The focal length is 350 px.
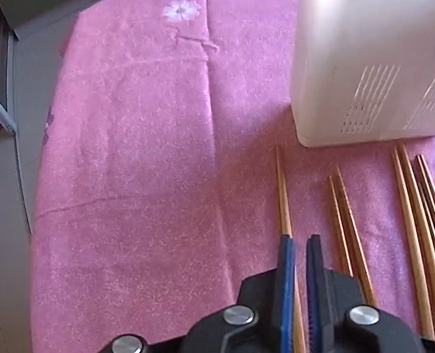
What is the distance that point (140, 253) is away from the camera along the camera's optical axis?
0.244 meters

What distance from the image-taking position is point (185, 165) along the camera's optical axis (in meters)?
0.272

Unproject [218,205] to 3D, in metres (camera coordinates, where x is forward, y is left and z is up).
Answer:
(0.255, -0.001, -0.021)

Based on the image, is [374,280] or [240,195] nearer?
[374,280]

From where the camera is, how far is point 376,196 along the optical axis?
0.244 m

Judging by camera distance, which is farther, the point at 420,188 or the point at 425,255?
the point at 420,188

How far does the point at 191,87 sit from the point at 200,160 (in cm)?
7.4

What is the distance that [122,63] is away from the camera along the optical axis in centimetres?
32.9

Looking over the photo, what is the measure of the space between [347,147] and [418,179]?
0.064 meters

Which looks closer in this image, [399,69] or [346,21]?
[346,21]

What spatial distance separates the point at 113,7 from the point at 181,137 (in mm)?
216

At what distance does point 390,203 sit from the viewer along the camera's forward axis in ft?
0.789

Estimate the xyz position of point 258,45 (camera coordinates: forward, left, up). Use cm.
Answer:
(32.4, -3.6, 12.6)

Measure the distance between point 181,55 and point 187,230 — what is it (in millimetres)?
172

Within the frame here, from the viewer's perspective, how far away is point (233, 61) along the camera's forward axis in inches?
12.43

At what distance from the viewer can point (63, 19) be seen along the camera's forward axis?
1514 millimetres

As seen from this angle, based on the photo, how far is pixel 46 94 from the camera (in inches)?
51.03
